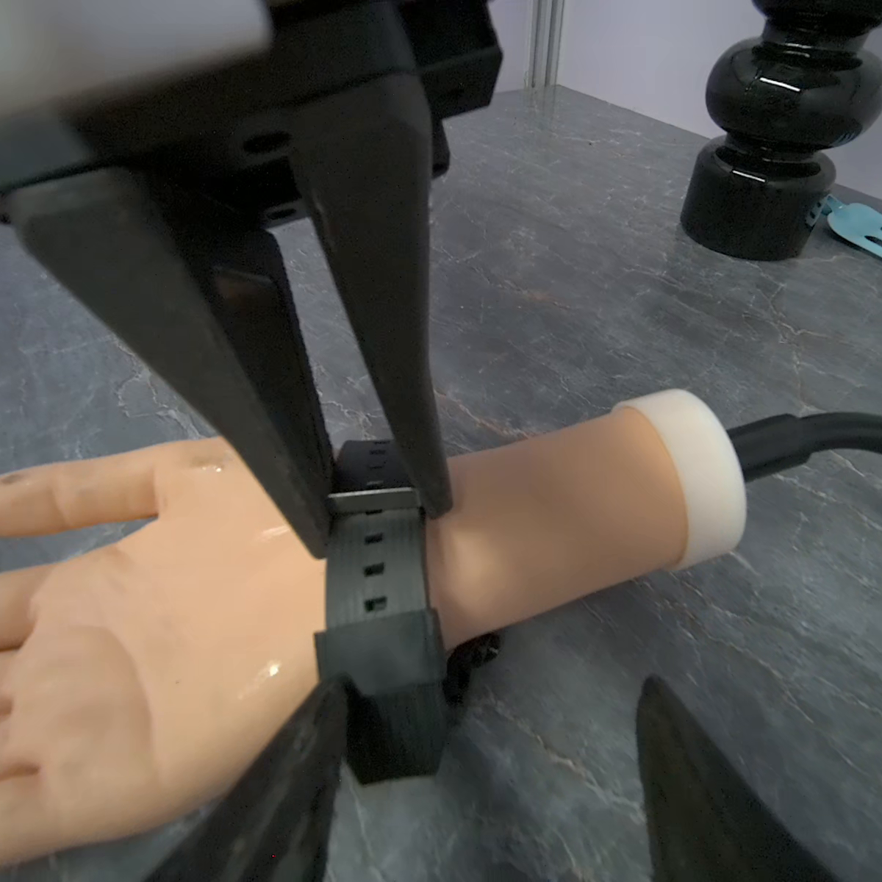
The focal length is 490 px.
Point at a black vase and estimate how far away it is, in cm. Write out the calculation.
Location: (797, 87)
Endpoints: (706, 93), (854, 137)
Apparent size = sqrt((854 - 706)^2 + (137 - 93)^2) = 154 px
Actual size ≈ 9.1 cm
Distance from the camera = focal length * actual size / apparent size = 490 * 9.1 / 154 = 29.0 cm
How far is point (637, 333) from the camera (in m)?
0.276
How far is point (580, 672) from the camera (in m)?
0.151
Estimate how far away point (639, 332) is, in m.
0.277
